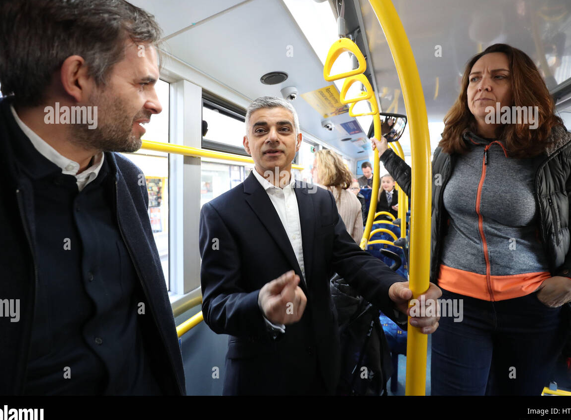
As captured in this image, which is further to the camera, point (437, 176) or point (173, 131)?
point (173, 131)

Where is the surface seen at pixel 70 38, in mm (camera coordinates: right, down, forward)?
(-567, -453, 683)

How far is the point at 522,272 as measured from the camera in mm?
951

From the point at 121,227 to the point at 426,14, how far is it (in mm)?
1850

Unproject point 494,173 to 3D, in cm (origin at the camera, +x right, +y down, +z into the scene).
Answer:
(82, -15, 99)

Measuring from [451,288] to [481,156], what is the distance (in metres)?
0.56

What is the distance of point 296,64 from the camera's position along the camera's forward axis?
180 centimetres

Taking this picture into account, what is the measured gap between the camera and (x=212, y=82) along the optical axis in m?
2.03

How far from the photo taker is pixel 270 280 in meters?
0.97

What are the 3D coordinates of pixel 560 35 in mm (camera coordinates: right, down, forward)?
(1753, -1113, 1580)

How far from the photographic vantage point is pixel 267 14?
1.29 metres

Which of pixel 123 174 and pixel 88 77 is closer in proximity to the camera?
pixel 88 77

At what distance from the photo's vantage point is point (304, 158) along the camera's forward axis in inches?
157

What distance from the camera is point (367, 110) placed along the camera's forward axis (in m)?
3.41

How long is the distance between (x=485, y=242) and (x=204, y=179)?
1.99m

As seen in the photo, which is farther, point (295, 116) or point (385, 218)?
point (385, 218)

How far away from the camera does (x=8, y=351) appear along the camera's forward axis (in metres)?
0.62

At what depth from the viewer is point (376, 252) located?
2.73m

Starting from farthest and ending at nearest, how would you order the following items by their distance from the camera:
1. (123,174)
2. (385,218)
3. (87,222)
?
(385,218) > (123,174) > (87,222)

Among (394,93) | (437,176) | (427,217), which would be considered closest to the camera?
(427,217)

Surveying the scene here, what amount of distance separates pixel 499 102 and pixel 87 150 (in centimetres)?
147

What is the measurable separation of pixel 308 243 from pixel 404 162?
28.7 inches

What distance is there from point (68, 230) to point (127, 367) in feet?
1.48
